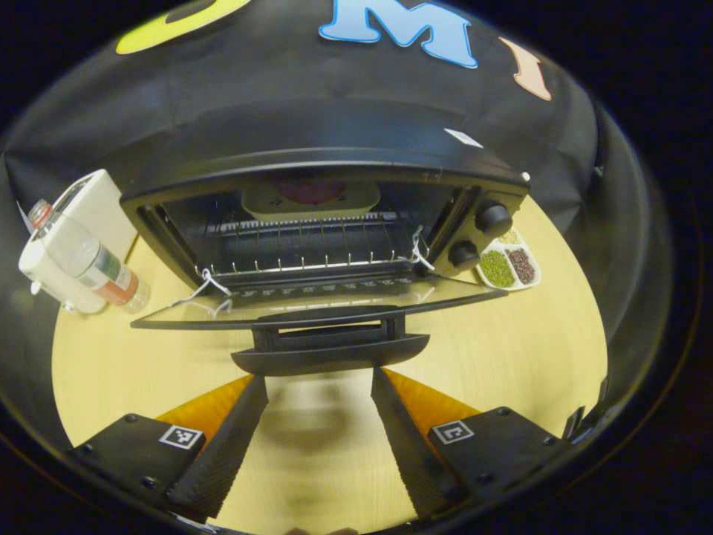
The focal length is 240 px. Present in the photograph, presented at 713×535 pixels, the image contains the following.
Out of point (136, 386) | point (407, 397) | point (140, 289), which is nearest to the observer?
point (407, 397)

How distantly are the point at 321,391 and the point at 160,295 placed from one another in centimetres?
26.8

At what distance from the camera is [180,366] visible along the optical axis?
195 mm

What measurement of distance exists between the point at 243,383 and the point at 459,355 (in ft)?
0.80

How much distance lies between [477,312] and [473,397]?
0.417 ft

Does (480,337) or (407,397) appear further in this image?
(480,337)

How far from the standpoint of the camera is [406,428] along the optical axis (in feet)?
0.26

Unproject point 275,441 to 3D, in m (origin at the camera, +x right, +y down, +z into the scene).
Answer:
(-0.073, 0.206, 0.173)

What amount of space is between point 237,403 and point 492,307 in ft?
1.08

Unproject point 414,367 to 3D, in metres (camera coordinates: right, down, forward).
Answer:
(0.070, 0.125, 0.242)

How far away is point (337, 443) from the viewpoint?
7.11 inches

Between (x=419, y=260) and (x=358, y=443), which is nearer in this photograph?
(x=358, y=443)

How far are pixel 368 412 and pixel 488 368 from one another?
0.16 meters

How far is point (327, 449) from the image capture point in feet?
0.57

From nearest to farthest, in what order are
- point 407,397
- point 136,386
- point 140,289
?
point 407,397
point 136,386
point 140,289

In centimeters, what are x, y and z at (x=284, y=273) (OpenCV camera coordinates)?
(-8.1, 0.7, 26.0)

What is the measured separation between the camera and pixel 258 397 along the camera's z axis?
0.11 meters

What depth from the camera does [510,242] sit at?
1.230 ft

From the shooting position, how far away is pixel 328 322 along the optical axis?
0.391ft

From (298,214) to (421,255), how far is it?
15.7 cm

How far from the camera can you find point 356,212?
0.29 meters

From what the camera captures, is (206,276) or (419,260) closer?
(206,276)

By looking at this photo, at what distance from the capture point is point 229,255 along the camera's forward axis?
255 millimetres
